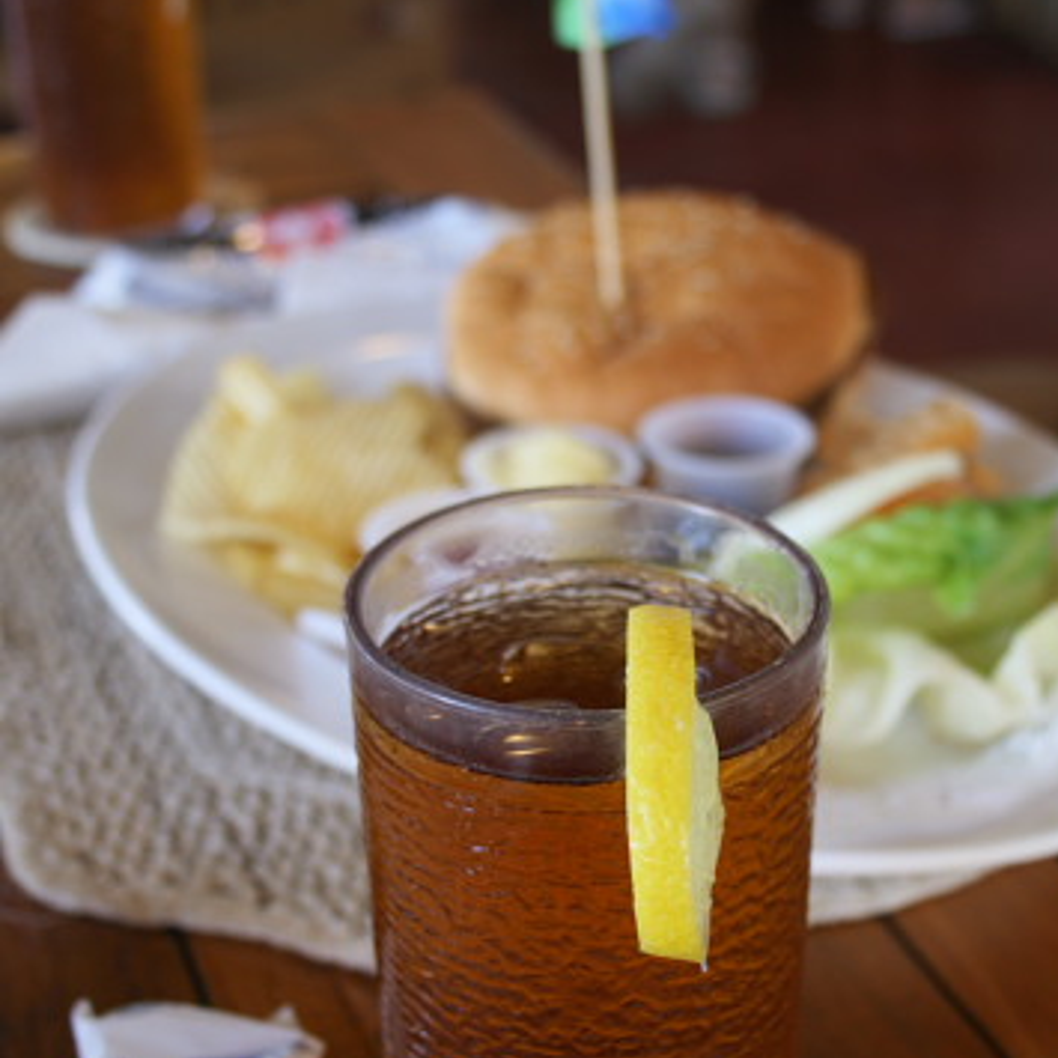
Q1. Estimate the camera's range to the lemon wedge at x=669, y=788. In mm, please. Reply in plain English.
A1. The lemon wedge at x=669, y=788 appears at a camera distance of 403 mm.

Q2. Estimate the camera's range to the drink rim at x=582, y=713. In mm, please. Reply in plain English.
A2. The drink rim at x=582, y=713 appears at a camera distance of 413 mm.

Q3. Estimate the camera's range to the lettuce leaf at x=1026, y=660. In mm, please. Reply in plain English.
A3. The lettuce leaf at x=1026, y=660 appears at a camera distance of 608 mm.

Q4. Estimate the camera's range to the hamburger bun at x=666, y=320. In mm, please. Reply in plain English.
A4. The hamburger bun at x=666, y=320 appears at a camera distance of 775 mm.

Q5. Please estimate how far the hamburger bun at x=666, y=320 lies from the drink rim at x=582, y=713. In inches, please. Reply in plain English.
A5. The actual distance between the hamburger bun at x=666, y=320 and the drink rim at x=582, y=713 is close to 15 in.

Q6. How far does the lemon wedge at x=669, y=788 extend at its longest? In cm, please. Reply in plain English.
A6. The length of the lemon wedge at x=669, y=788 is about 5 cm.

